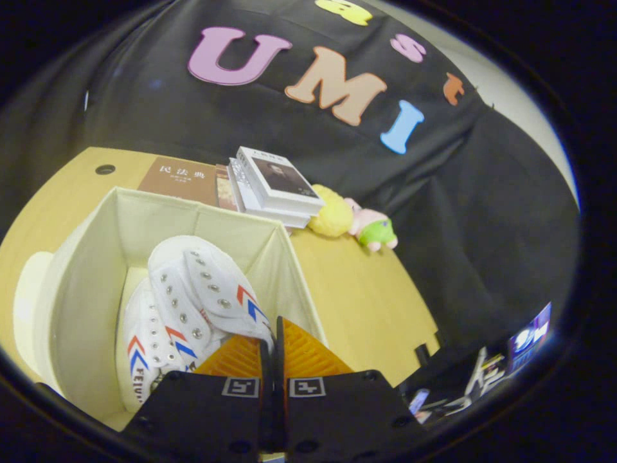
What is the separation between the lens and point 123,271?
0.650 ft

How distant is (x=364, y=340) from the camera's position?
39.2 cm

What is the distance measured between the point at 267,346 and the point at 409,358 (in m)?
0.543

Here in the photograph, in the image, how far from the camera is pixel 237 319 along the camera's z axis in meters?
0.112

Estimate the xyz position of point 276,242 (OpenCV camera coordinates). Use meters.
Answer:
(-0.037, 0.014, 0.242)

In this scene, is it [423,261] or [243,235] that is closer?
[243,235]

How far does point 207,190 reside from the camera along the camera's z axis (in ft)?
1.370

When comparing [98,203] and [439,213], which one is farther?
[439,213]

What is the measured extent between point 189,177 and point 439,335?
973 millimetres

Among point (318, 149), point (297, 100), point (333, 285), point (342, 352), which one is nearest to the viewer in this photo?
point (342, 352)

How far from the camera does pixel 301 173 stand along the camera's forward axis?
864 mm

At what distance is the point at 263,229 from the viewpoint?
0.784 ft

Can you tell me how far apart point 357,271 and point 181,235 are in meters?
0.464

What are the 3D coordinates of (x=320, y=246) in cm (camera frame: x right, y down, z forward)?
(3.1, 4.3, 53.0)

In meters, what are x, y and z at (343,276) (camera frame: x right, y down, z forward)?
(0.089, 0.125, 0.507)

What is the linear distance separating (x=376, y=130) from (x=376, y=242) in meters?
0.575

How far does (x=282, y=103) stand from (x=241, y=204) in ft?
1.706

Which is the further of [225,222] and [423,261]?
[423,261]

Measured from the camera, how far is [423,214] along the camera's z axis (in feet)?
3.672

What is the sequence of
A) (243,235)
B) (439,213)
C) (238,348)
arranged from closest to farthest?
(238,348) < (243,235) < (439,213)

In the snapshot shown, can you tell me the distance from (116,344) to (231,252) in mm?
215

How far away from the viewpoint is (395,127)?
797 mm

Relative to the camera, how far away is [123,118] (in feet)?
1.348
